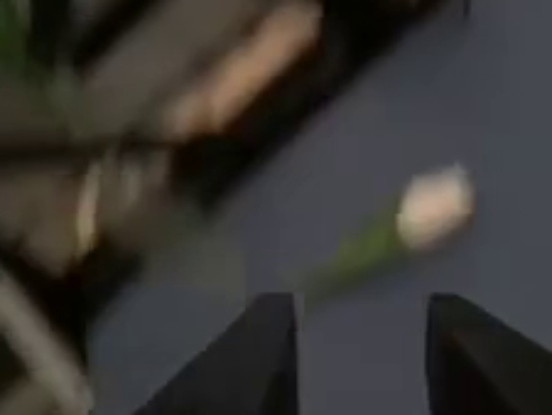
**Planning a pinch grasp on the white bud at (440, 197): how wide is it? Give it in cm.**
roughly 4.8 centimetres

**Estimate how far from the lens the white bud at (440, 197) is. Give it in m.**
roughly 0.490 metres

